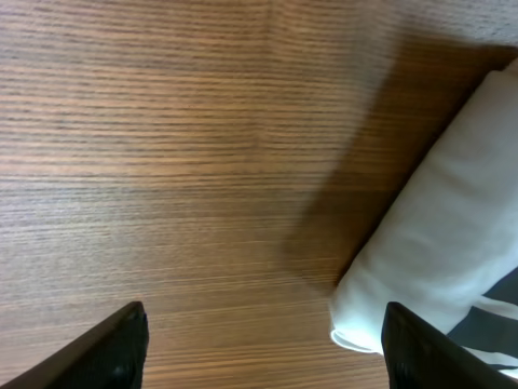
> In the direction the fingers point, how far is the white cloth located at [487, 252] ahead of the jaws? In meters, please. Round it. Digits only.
0.05
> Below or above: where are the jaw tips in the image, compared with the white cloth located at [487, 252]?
below
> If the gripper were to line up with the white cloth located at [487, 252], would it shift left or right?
right
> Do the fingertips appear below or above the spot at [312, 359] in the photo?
above
